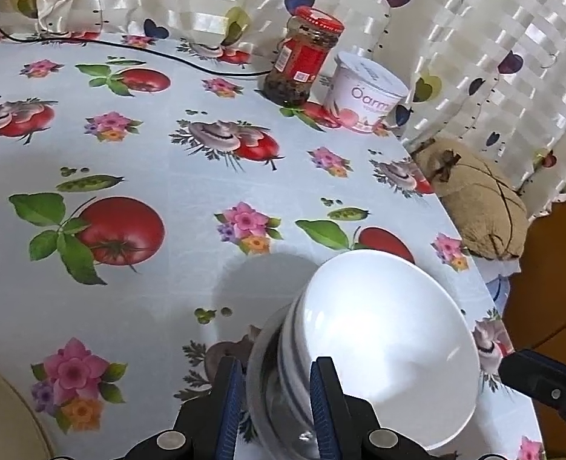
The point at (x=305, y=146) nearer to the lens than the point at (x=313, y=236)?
nope
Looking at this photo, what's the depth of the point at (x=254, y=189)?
approximately 343 mm
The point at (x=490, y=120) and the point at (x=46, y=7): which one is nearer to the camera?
the point at (x=46, y=7)
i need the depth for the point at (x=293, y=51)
approximately 433 mm
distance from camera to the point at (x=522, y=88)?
approximately 691 mm
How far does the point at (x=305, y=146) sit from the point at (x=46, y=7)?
approximately 447 mm
